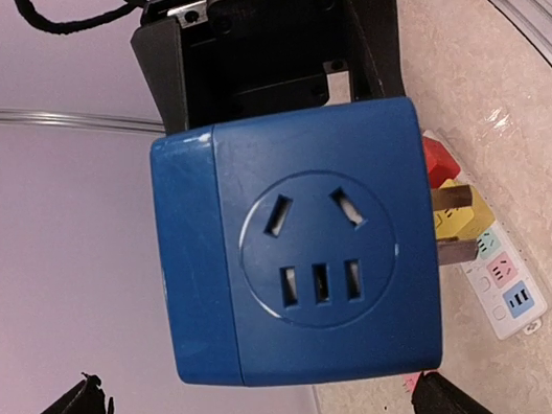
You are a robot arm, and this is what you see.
The picture puts pixel column 331, row 268 at a depth of 71 millimetres.
The camera depth at pixel column 368, row 82 is 118 millimetres.
Pixel column 243, row 312 appears at a camera distance of 74 millimetres.
